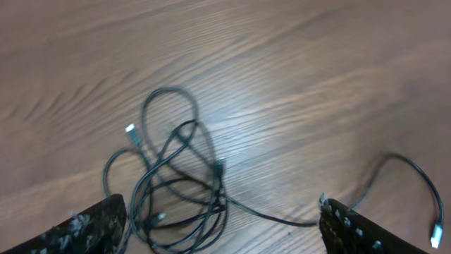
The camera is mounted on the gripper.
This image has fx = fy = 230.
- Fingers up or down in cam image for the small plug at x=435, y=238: down
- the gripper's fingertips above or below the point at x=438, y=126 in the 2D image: below
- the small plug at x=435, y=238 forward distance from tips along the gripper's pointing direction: 16.8 cm
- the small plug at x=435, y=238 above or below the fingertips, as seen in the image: below
